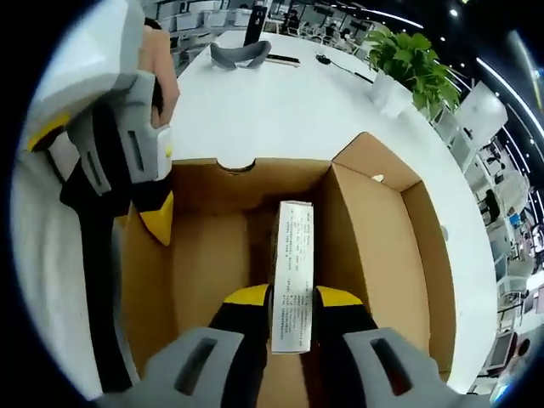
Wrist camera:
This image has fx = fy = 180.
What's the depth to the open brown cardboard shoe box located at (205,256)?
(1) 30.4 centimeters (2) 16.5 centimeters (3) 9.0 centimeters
2
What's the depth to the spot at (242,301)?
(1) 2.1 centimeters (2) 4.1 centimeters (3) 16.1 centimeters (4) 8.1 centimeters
4
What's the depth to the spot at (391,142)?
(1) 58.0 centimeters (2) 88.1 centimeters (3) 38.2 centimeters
3
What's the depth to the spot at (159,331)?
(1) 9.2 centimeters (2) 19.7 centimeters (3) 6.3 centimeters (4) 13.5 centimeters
1
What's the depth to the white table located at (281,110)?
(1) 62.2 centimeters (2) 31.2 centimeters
2
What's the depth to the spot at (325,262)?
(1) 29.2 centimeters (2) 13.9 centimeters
2
